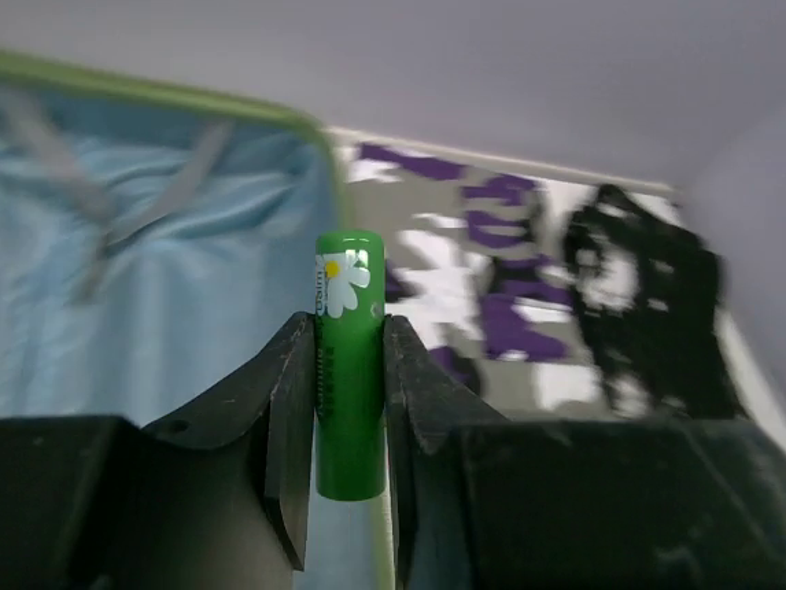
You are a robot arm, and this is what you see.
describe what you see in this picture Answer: A dark gripper holds a green tube with a white daisy on it, above a blue-lined bin with a green rim on the left and a camouflage-patterned area with a black item on the right.
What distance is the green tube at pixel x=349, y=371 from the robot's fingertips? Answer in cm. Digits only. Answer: 1.9
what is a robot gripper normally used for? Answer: It's used to grab, hold and move objects.
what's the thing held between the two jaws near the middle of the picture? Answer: It's a green cylindrical tube with a white flower on its label, which looks like a lip balm.
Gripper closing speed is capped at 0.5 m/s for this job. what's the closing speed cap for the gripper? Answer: 0.5 m/s
